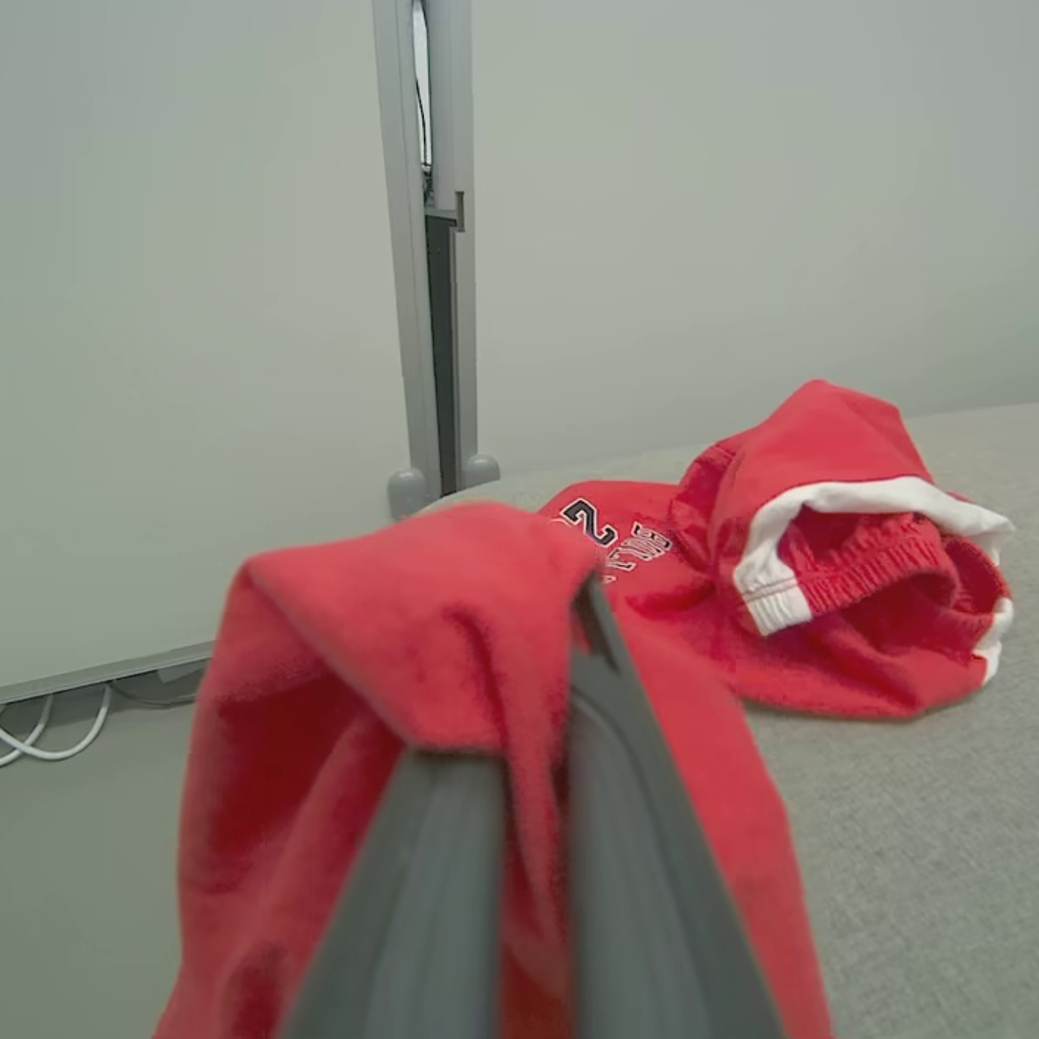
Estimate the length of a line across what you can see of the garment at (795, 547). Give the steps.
Real size ≈ 15.2 cm
Opposite edges: (702, 455), (952, 701)
Size in the image = sqrt((952 - 702)^2 + (701 - 455)^2) = 351 px
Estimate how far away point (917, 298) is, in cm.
84.7
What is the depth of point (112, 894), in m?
0.591
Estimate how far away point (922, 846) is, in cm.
22.5
